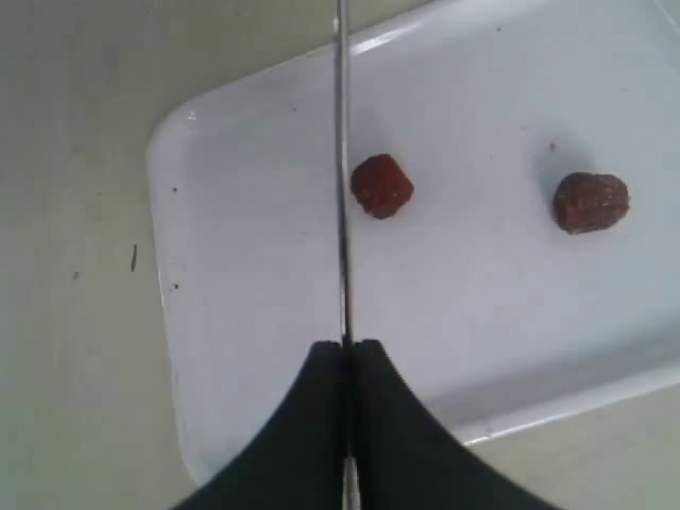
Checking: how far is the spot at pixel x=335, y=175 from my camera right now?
roughly 24.3 centimetres
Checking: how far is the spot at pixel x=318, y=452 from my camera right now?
roughly 7.5 centimetres
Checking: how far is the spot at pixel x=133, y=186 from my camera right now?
roughly 27.2 centimetres
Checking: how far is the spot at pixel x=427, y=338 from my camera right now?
roughly 20.6 centimetres
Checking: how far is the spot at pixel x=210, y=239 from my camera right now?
roughly 24.6 centimetres
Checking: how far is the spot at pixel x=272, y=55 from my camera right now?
roughly 28.2 centimetres
